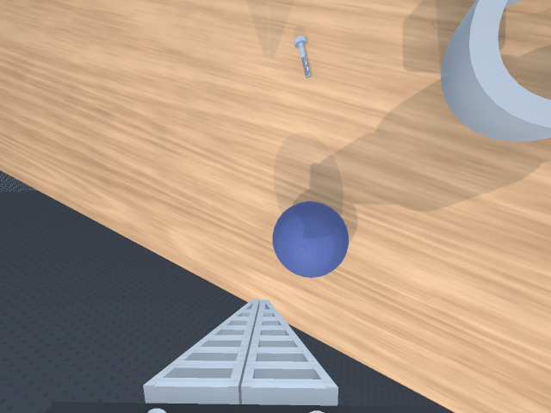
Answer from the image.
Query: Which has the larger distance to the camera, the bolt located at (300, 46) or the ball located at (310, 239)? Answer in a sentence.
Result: Of the bolt located at (300, 46) and the ball located at (310, 239), the more remote from the camera is the bolt.
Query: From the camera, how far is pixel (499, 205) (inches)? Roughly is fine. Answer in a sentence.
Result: From where the picture was taken, pixel (499, 205) is about 7 in away.
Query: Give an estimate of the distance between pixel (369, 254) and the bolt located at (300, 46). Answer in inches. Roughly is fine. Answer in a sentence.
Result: Measured point to point, pixel (369, 254) and the bolt located at (300, 46) are 7 in apart.
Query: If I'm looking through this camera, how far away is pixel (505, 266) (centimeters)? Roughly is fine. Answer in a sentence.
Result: Pixel (505, 266) has a depth from the camera of 18 cm.
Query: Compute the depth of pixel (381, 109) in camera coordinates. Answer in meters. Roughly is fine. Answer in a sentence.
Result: Along the camera's viewing axis, pixel (381, 109) is 0.19 m out.
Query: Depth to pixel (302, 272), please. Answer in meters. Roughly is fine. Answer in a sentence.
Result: Pixel (302, 272) sits 0.17 m from the camera.
